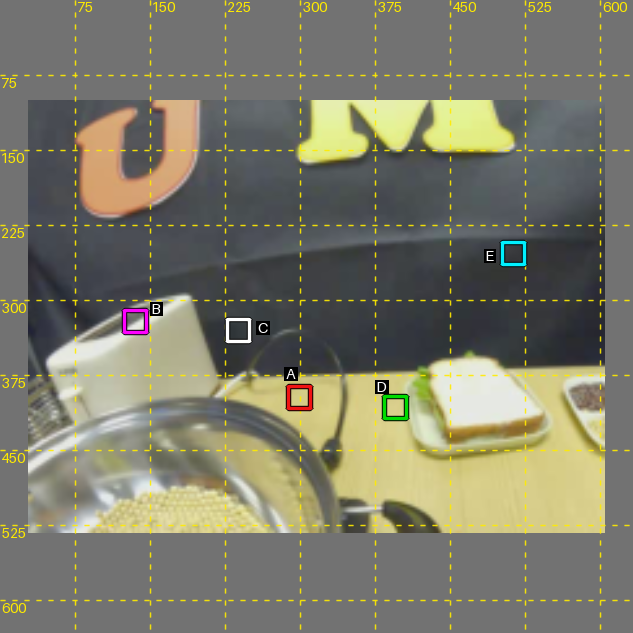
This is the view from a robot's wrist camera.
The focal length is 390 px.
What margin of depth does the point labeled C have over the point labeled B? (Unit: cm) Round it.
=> Estimated 28 cm.
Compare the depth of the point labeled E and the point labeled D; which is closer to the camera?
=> The point labeled D, I think.
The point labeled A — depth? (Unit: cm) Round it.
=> 50 cm or so.
